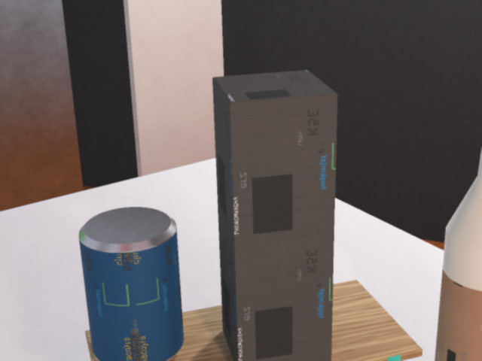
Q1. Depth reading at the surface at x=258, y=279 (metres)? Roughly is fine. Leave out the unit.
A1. 0.54

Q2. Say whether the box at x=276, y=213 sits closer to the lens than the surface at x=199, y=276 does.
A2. yes

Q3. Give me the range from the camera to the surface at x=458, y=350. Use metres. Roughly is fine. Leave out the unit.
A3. 0.65

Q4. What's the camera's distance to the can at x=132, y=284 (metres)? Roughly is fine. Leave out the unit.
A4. 0.54

